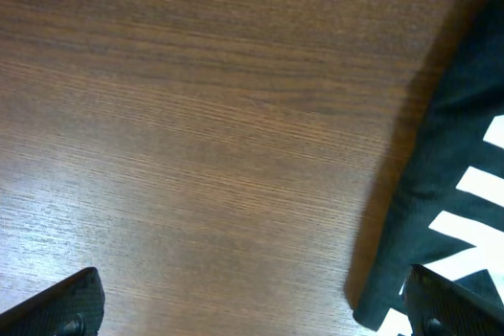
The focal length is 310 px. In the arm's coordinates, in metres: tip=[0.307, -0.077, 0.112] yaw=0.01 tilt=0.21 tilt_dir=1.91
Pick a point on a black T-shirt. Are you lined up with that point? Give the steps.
Black T-shirt: at (472, 223)
Spot straight below the gripper: (266, 176)
Gap right in the image ≈ 0.127 m
Gap up in the image ≈ -0.019 m
Image right, in the arm's axes = (cos(yaw), sin(yaw)) = (cos(0.01), sin(0.01)) = (1.000, 0.010)
Image up, in the arm's axes = (-sin(yaw), cos(yaw)) = (-0.010, 1.000)
Move = gap right × image right + gap up × image up = 0.127 × (1.000, 0.010) + (-0.019) × (-0.010, 1.000) = (0.127, -0.018) m
Goal = tip + move = (0.307, -0.077) + (0.127, -0.018) = (0.434, -0.095) m
Length of the move = √(0.127² + (-0.018)²) = 0.128 m
Lined up (within 0.02 m)? 0.128 ≥ 0.02, so no
